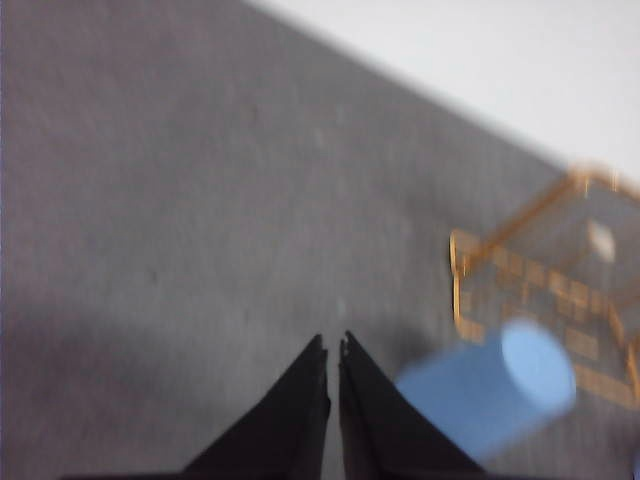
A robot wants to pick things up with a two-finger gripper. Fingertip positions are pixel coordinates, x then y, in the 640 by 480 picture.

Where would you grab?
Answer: [[462, 249], [489, 276]]

